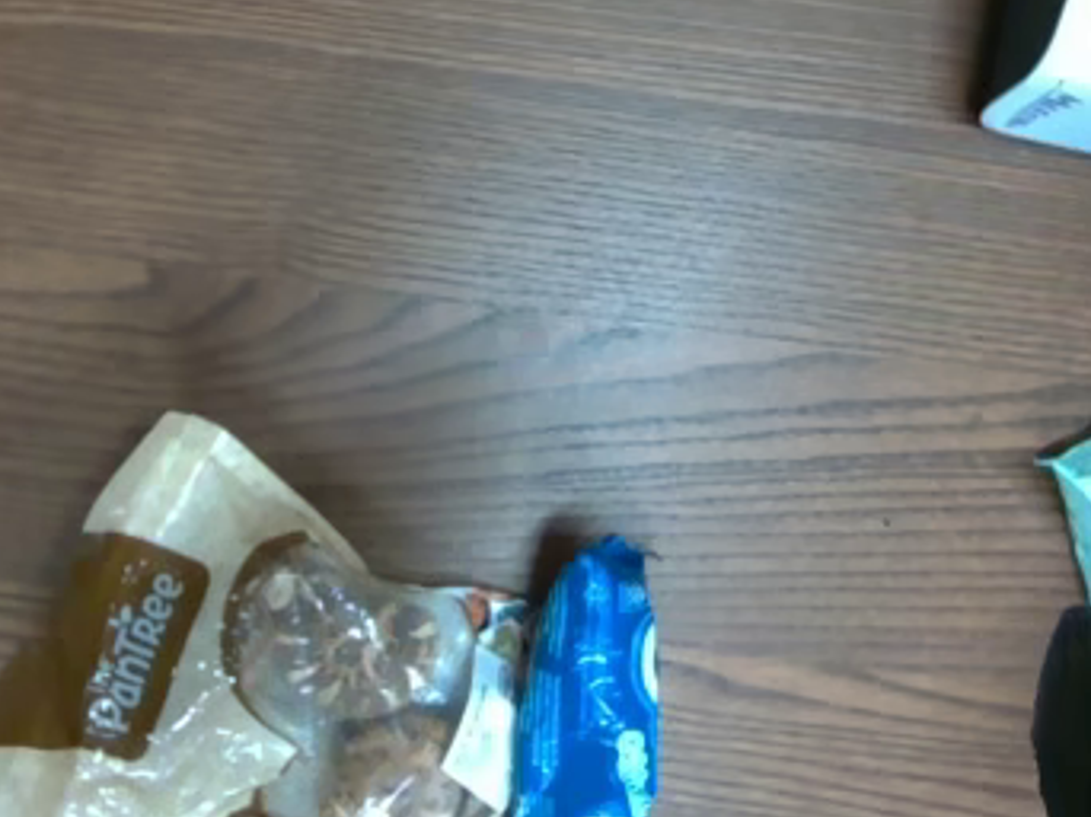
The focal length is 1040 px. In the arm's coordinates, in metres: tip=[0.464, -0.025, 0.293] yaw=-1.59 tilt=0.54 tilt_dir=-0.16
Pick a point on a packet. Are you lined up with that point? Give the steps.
Packet: at (250, 719)
Where the gripper would land: (407, 446)
Gap right in the image: about -0.052 m
Gap up in the image: about -0.089 m
Image right, in the arm's axes = (cos(yaw), sin(yaw)) = (cos(-1.59), sin(-1.59)) = (-0.019, -1.000)
Image up, in the arm's axes = (-sin(yaw), cos(yaw)) = (1.000, -0.019)
Move = gap right * image right + gap up * image up = -0.052 * (-0.019, -1.000) + (-0.089) * (1.000, -0.019) = (-0.088, 0.054) m
Target = tip + move = (0.464, -0.025) + (-0.088, 0.054) = (0.376, 0.029) m
Length of the move = sqrt((-0.088)^2 + 0.054^2) = 0.103 m
Lined up (within 0.02 m)? 0.103 >= 0.02, so no
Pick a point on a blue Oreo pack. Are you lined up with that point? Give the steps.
Blue Oreo pack: at (588, 703)
Where the gripper would land: (407, 446)
Gap right in the image: about 0.062 m
Gap up in the image: about -0.083 m
Image right, in the arm's axes = (cos(yaw), sin(yaw)) = (cos(-1.59), sin(-1.59)) = (-0.019, -1.000)
Image up, in the arm's axes = (-sin(yaw), cos(yaw)) = (1.000, -0.019)
Move = gap right * image right + gap up * image up = 0.062 * (-0.019, -1.000) + (-0.083) * (1.000, -0.019) = (-0.084, -0.060) m
Target = tip + move = (0.464, -0.025) + (-0.084, -0.060) = (0.380, -0.085) m
Length of the move = sqrt((-0.084)^2 + (-0.060)^2) = 0.103 m
Lined up (within 0.02 m)? 0.103 >= 0.02, so no
